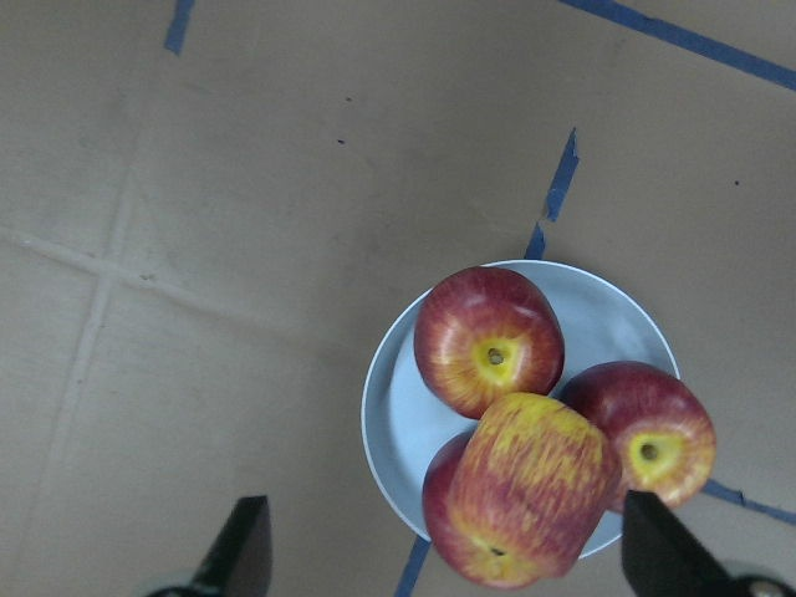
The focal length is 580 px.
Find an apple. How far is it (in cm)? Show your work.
Location: (488, 332)
Edges: (417, 362), (553, 314)
Apparent size = √((553 − 417)² + (362 − 314)²) = 144 px
Actual size ≈ 7.0 cm
Distance = focal length × actual size ÷ apparent size = 580 × 7.0 ÷ 144 = 28.2 cm
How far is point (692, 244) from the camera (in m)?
0.329
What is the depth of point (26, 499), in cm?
36.5
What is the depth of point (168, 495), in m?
0.361
